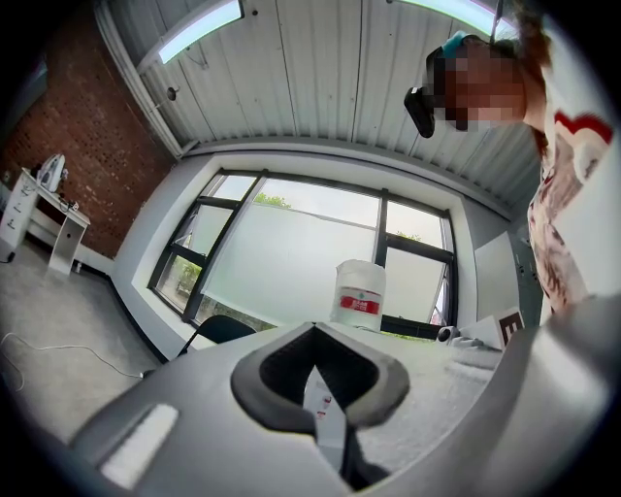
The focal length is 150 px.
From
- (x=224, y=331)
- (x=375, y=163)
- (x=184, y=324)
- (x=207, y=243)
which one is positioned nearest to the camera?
(x=224, y=331)

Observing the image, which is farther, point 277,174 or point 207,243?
point 277,174

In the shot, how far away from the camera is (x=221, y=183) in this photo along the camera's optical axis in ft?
6.766

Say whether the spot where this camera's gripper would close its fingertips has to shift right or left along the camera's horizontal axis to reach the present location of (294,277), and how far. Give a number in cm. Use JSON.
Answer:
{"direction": "left", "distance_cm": 17.4}

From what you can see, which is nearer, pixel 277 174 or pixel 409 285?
pixel 409 285

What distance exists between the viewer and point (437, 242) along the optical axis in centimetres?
142.9

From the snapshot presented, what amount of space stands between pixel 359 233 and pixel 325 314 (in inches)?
34.06

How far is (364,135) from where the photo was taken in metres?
1.340

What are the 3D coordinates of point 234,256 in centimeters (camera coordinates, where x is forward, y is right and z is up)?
(149.3, -85.5, -9.8)

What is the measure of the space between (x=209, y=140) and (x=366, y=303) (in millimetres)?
3101

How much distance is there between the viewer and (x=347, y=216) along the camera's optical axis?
5.178 feet

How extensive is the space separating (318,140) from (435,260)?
6.242 feet

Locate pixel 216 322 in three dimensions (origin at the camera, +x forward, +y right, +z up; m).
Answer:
(0.787, -0.617, -0.486)

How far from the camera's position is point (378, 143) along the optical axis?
136.2cm

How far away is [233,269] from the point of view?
4.715 ft

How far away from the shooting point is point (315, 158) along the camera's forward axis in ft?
5.020

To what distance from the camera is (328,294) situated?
126.8cm

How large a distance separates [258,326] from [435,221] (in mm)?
2347

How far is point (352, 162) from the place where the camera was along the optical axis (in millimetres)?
1464

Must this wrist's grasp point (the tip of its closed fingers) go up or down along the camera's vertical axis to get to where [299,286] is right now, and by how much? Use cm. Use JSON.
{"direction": "down", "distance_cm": 30.7}

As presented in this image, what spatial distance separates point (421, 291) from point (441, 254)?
46.8cm

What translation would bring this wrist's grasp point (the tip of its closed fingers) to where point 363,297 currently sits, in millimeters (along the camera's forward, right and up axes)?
(504, 221, -169)

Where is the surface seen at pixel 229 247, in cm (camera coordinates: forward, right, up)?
(154.7, -94.9, 1.0)

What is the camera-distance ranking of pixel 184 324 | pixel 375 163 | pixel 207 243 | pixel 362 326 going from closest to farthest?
pixel 362 326 < pixel 184 324 < pixel 375 163 < pixel 207 243

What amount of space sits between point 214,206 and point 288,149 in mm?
1265

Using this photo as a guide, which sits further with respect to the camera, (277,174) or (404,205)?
(277,174)

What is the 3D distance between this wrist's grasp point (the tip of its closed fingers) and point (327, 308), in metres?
1.217
